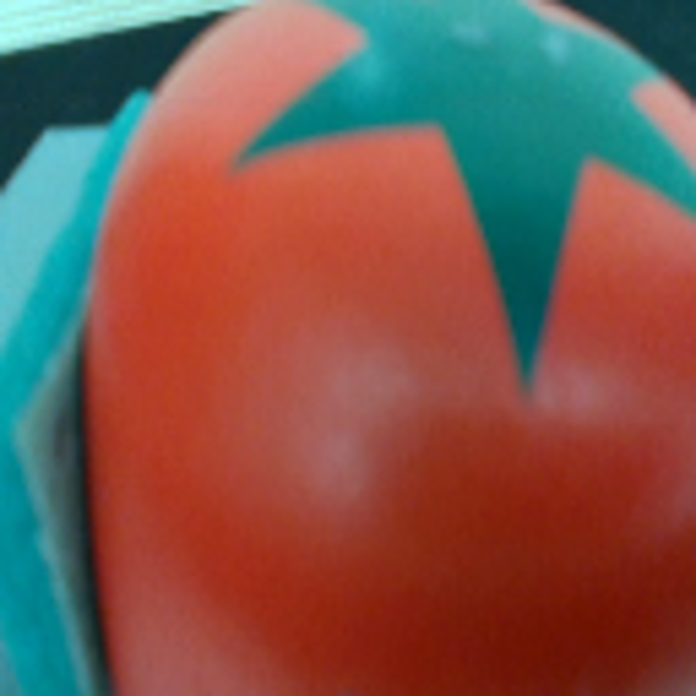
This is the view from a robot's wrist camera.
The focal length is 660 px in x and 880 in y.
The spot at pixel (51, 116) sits 0.160 m from the camera.
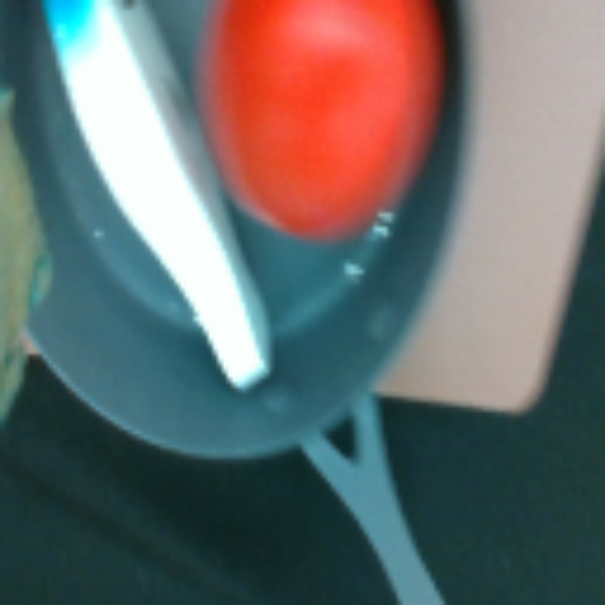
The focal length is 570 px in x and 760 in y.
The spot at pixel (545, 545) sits 0.273 m from the camera.
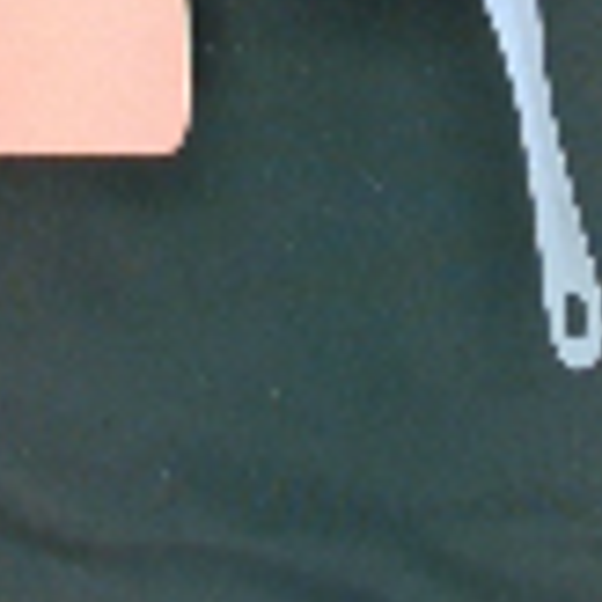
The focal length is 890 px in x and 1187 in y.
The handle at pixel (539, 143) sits 0.262 m from the camera.
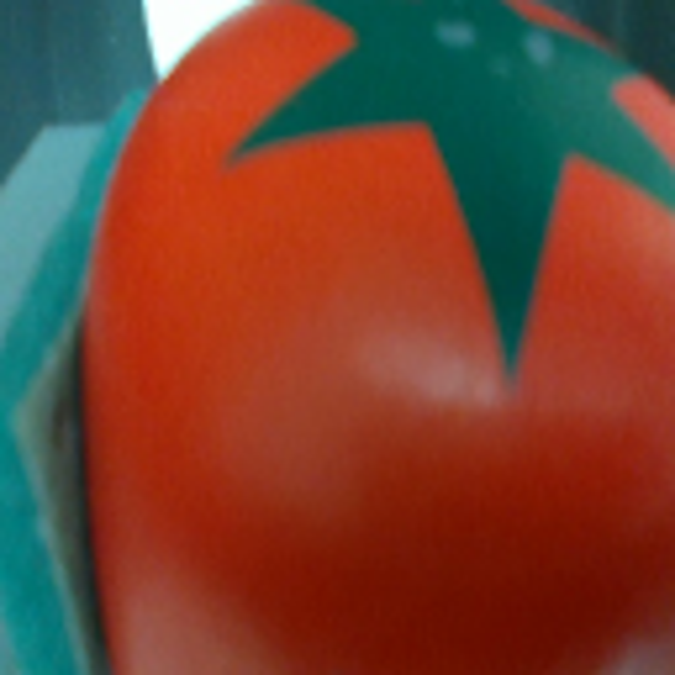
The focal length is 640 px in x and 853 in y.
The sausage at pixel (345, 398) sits 0.043 m from the camera.
